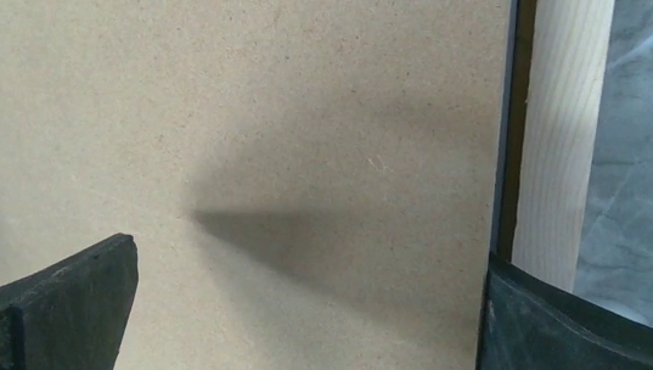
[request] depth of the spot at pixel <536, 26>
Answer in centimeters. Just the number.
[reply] 11.7
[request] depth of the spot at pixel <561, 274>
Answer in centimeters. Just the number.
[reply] 13.4
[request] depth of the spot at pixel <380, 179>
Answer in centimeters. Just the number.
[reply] 13.9
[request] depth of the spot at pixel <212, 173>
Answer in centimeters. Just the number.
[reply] 16.5
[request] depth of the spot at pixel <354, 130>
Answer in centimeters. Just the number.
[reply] 13.8
